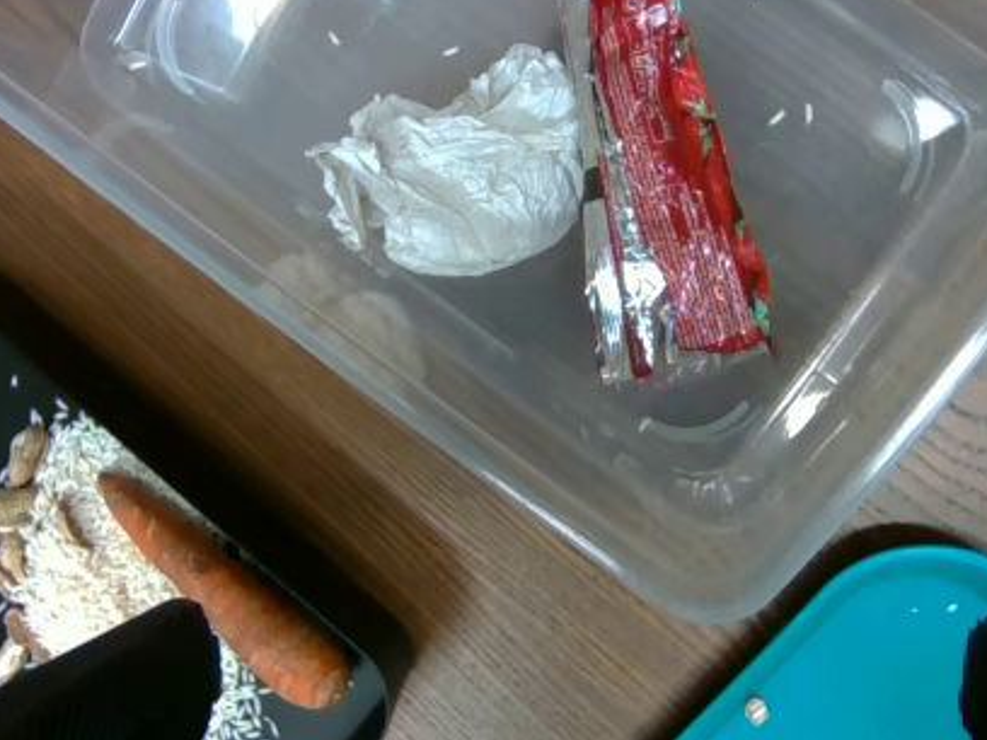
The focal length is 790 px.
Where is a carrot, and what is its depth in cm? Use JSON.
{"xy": [281, 644], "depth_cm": 29.0}
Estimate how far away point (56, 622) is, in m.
0.32
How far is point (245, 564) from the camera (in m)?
0.31
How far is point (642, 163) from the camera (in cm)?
23.8
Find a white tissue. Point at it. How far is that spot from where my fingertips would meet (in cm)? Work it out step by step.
Where the fingertips would meet: pixel (583, 645), depth ~ 9.5 cm
White tissue: pixel (458, 175), depth ~ 24.9 cm
Forward = object depth - fingertip depth = 24.9 - 9.5 = 15.4 cm
Right of the fingertips ~ -4.1 cm
Down from the fingertips ~ -9.5 cm
Distance = sqrt(forward**2 + right**2 + down**2) = sqrt(15.4**2 + (-4.1)**2 + (-9.5)**2) = 18.6 cm
